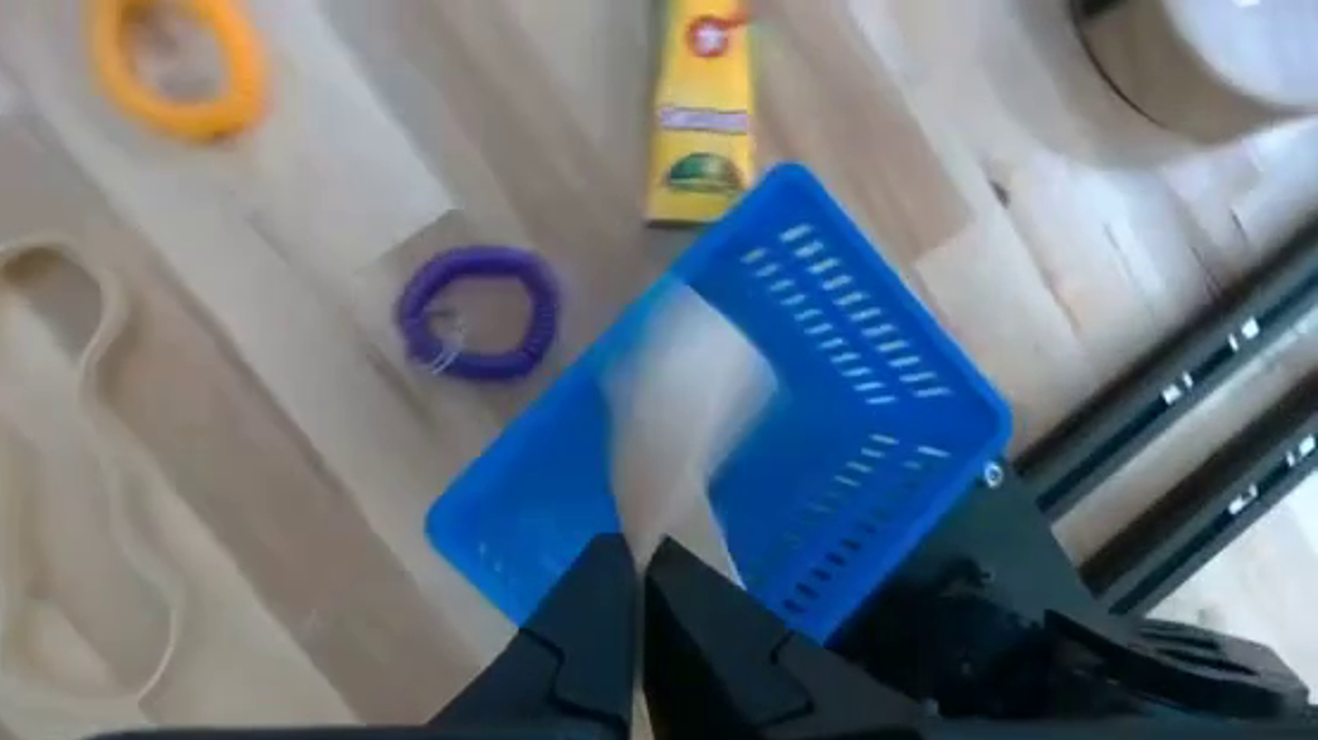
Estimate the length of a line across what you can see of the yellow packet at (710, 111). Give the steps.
Real span ≈ 3.4 cm
Endpoints: (655, 111), (752, 111)
Apparent span = 752 − 655 = 97 px
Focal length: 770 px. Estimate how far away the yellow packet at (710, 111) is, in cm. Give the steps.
Depth = focal length × real span ÷ apparent span = 770 × 3.4 ÷ 97 = 27.0 cm
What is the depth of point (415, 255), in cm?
26.2
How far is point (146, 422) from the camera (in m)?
0.248
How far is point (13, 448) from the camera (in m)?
0.241
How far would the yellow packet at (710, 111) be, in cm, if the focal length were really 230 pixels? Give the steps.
Depth = focal length × real span ÷ apparent span = 230 × 3.4 ÷ 97 = 8.1 cm
